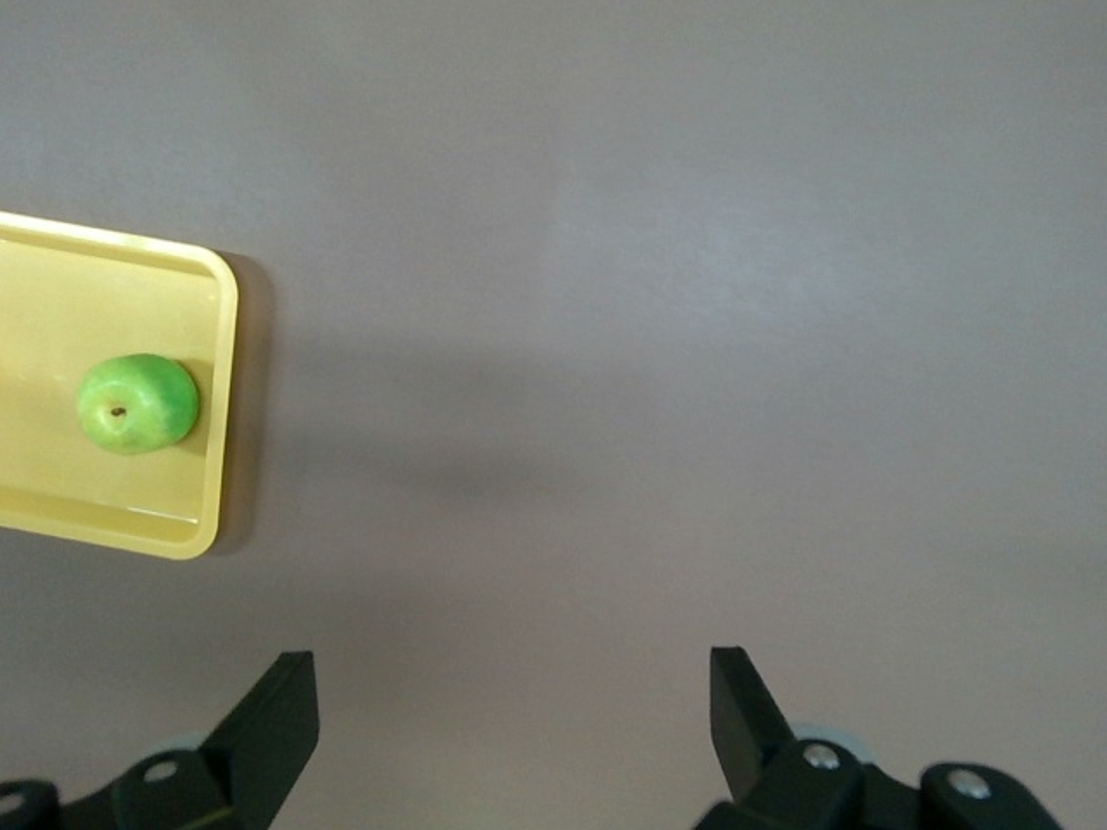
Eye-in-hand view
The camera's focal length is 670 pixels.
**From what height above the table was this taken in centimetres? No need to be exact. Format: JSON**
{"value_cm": 54}

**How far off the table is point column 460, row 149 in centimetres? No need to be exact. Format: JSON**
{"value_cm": 0}

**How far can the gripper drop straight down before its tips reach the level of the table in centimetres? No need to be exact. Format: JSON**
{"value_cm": 39}

